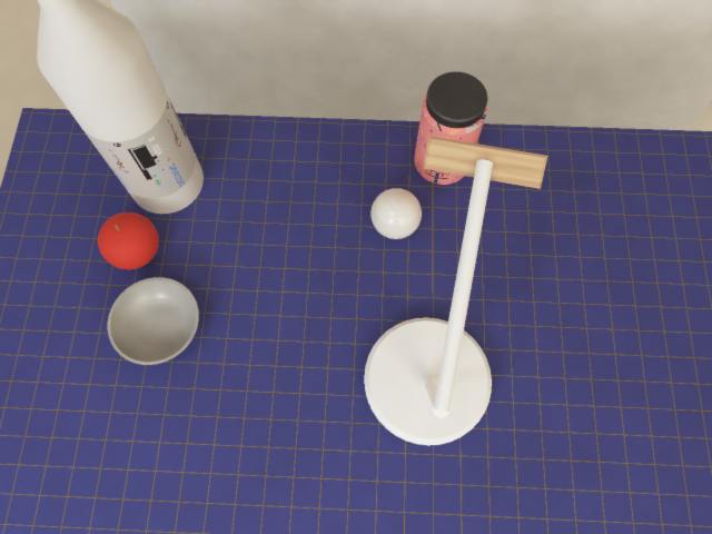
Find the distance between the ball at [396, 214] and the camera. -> 67.6 centimeters.
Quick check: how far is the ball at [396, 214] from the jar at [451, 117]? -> 11.7 centimeters.
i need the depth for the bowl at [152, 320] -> 68.5 centimeters.
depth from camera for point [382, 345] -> 66.0 centimeters.
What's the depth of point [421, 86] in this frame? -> 124.1 centimeters.
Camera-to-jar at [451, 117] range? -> 62.7 centimeters.
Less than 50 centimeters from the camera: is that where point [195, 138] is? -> Nope.
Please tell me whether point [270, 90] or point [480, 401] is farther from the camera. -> Point [270, 90].
